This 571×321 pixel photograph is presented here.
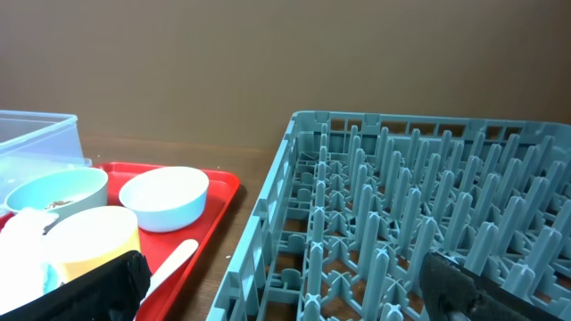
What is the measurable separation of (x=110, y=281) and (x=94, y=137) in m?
0.776

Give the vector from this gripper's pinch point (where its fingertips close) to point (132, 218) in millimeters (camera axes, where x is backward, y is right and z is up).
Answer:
(-185, -146, -23)

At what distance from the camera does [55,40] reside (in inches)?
25.20

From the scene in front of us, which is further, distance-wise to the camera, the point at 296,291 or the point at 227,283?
the point at 296,291

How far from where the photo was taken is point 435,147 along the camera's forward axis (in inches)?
20.39

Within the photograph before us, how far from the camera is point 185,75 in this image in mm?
619

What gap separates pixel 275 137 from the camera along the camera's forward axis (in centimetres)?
64.1

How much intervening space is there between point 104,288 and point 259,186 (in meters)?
0.434

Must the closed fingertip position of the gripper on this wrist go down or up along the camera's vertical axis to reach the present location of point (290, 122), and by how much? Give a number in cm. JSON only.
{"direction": "up", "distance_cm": 9.9}

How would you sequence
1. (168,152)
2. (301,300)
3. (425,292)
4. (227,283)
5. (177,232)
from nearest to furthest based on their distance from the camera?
1. (425,292)
2. (227,283)
3. (301,300)
4. (177,232)
5. (168,152)

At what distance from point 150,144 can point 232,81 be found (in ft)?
0.837

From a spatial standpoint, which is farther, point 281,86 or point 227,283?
point 281,86

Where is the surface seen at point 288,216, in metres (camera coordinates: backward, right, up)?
(-0.422, 0.009, -0.082)

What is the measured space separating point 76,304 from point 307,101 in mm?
561

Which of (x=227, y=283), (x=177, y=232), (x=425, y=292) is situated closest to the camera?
(x=425, y=292)

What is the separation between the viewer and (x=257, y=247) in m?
0.262

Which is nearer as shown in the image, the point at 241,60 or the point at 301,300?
the point at 301,300

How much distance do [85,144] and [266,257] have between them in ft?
1.936

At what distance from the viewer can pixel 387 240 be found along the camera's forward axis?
367mm

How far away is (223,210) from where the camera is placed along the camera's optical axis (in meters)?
0.414

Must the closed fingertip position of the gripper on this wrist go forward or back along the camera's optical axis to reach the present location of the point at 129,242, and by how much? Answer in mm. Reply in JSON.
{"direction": "forward", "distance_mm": 168}

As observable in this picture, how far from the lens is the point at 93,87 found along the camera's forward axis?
0.673 metres

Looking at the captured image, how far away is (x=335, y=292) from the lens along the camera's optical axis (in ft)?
0.941

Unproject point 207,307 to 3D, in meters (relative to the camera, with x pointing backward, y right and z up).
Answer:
(-0.291, -0.076, -0.149)

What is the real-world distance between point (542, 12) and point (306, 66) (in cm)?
39.0

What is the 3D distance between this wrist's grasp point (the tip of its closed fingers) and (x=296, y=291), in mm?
217

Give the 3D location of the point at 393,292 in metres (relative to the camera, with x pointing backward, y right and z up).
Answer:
(-0.278, 0.107, -0.128)
